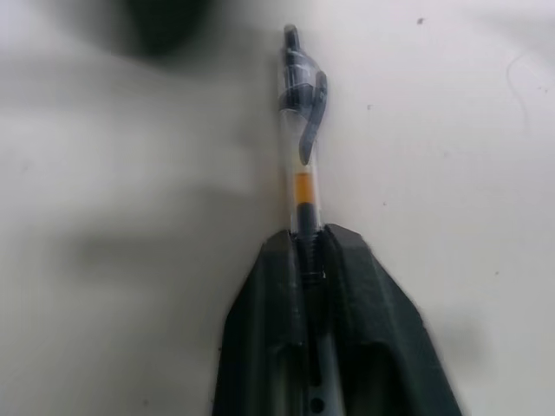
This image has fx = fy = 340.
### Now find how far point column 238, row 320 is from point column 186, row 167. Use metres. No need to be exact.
approximately 0.06 m

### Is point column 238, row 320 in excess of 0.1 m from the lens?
no

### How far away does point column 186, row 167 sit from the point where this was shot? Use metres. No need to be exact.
approximately 0.11 m

